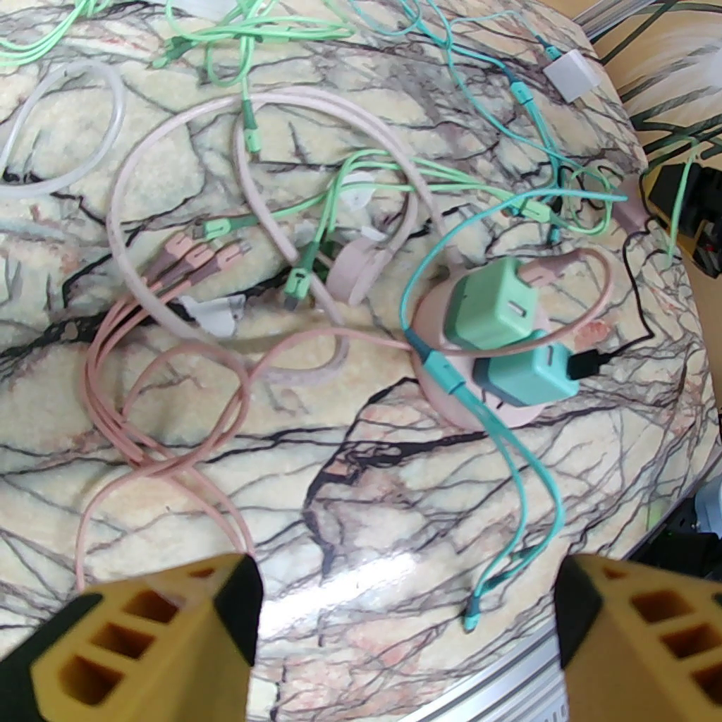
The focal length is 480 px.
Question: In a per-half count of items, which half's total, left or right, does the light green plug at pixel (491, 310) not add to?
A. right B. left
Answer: B.

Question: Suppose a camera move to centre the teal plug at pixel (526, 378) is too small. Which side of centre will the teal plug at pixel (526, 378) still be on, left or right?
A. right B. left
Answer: A.

